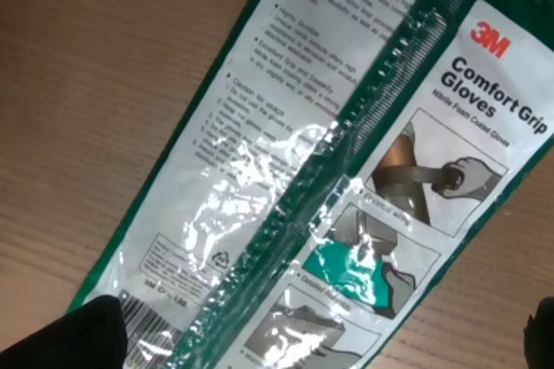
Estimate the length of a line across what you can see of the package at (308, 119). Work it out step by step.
Real size ≈ 13.0 cm
Opposite edges: (225, 47), (459, 250)
Size in pixels = √((459 − 225)² + (250 − 47)²) = 310 px
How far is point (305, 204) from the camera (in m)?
0.201
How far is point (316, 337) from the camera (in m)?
0.217
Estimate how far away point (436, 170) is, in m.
0.194
